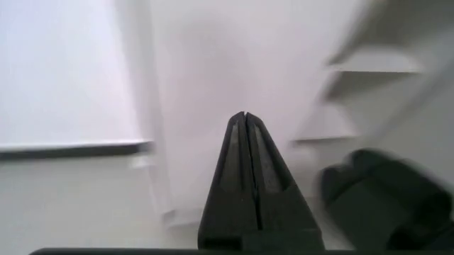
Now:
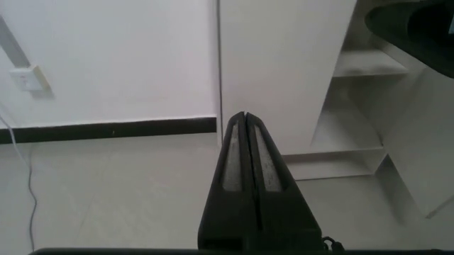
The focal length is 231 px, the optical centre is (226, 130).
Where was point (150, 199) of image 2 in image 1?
out of view
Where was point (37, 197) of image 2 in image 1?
out of view
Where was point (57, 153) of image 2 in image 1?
out of view
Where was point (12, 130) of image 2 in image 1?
out of view
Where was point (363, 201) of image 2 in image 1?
out of view
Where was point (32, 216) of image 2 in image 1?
out of view
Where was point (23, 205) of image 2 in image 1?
out of view
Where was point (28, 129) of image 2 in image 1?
out of view
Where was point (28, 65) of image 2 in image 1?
out of view
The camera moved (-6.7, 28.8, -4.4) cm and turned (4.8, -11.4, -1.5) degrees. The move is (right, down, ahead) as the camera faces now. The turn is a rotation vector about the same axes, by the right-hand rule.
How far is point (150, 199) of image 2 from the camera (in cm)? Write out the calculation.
In image 1: out of view, so can't triangulate
Depth by eye ≈ 61.0 cm
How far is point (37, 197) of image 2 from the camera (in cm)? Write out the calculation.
In image 1: out of view, so can't triangulate
Depth by eye ≈ 61.2 cm
